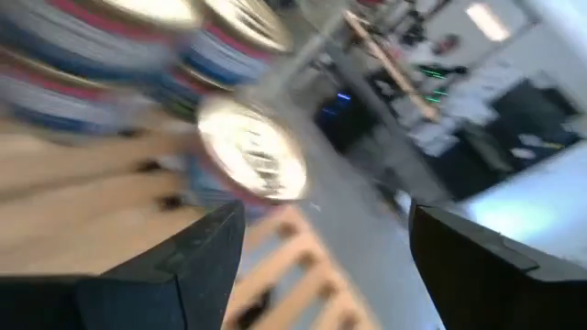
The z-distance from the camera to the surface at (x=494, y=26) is 282.2 centimetres.
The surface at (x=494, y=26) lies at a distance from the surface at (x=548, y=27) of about 41.5 centimetres.
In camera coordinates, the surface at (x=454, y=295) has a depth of 7.6 centimetres.
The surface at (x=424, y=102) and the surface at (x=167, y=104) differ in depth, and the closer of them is the surface at (x=167, y=104).
